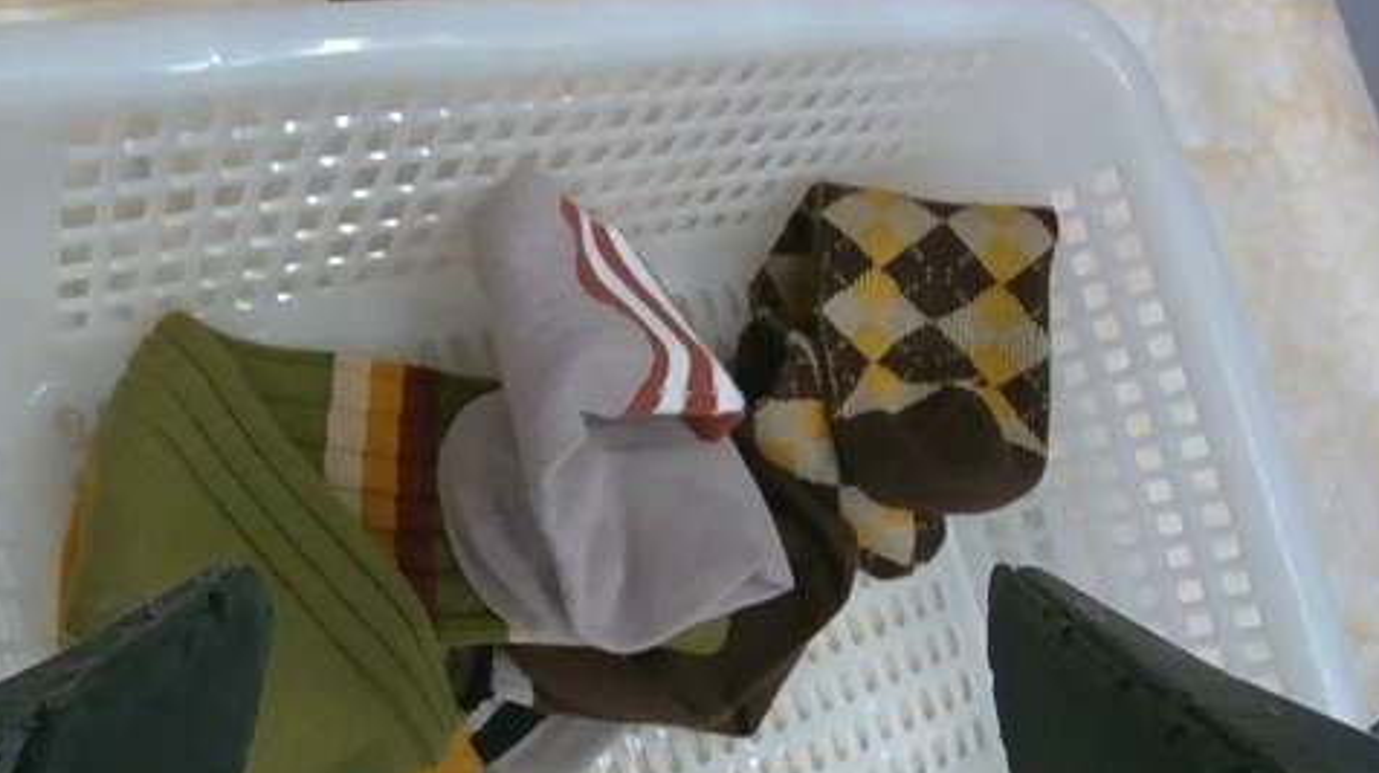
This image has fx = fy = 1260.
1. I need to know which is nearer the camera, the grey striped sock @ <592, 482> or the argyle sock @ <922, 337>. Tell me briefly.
Should be the grey striped sock.
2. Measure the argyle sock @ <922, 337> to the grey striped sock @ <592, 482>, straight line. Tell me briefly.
approx 5 inches
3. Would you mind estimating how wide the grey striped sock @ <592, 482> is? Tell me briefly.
3 inches or so.
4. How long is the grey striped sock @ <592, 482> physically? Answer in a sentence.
My estimate is 5 inches.
